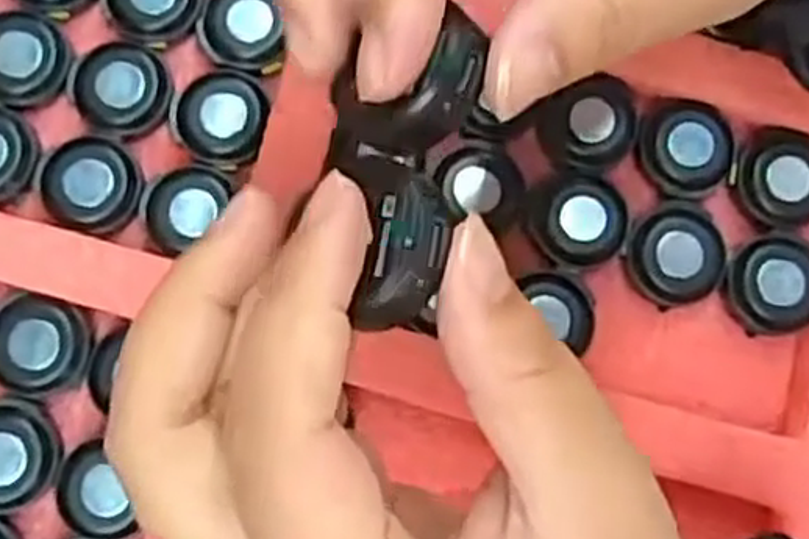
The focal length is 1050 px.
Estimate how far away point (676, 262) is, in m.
0.311
